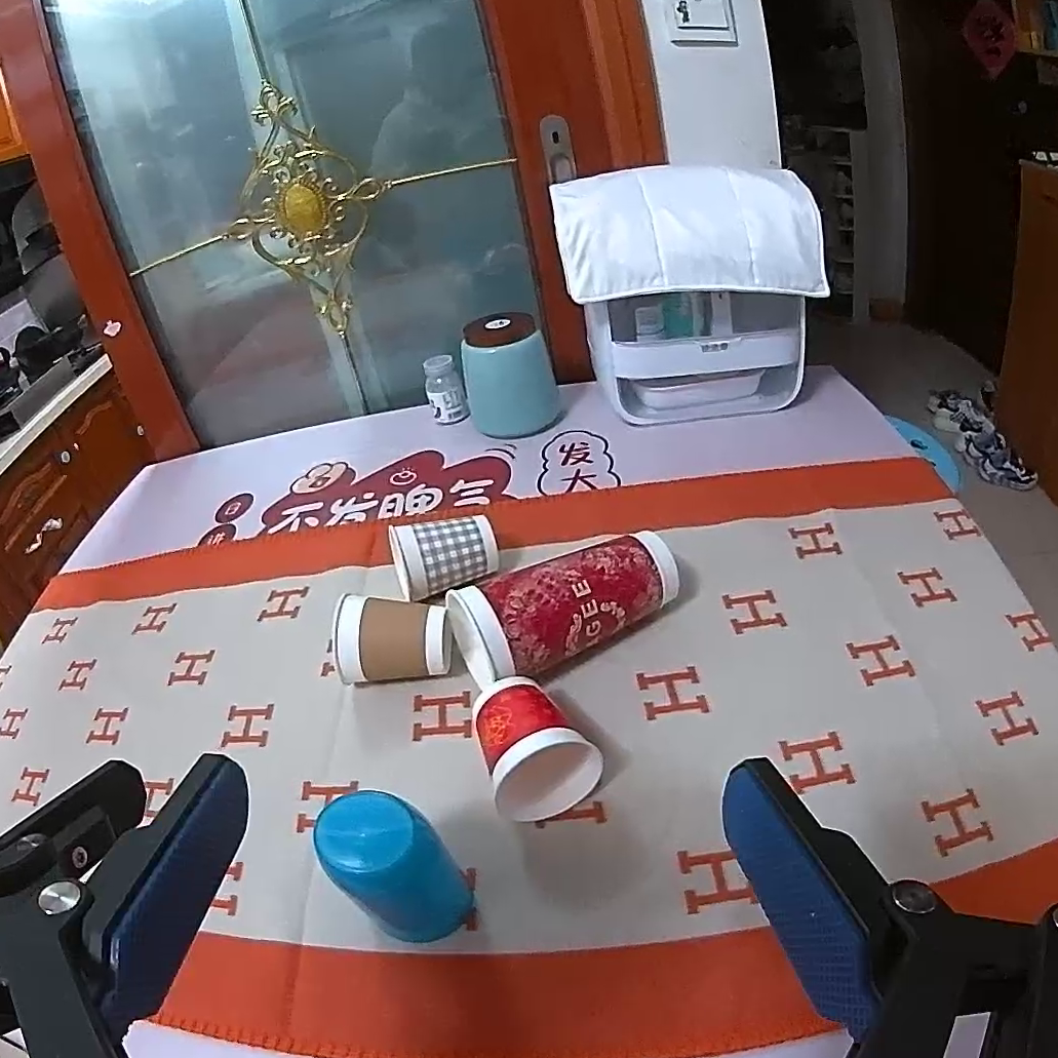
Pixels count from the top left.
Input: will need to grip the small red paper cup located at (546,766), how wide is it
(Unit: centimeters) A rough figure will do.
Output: 6 centimeters
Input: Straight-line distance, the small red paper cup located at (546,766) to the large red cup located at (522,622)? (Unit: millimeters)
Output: 109 millimeters
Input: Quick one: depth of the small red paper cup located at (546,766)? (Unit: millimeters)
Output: 403 millimeters
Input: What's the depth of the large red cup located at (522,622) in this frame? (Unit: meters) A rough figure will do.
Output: 0.46 meters
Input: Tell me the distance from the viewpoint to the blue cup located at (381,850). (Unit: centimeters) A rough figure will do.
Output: 31 centimeters
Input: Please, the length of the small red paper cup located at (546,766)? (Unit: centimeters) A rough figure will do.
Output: 10 centimeters
